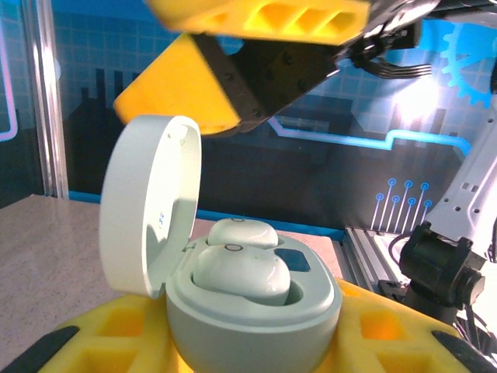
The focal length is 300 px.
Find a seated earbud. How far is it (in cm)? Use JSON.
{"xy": [249, 272], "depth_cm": 6.0}
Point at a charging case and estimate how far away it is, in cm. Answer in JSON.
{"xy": [227, 333], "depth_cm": 5.2}
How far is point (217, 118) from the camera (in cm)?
16.1
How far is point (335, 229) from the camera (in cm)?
72.8
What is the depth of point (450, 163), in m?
0.654
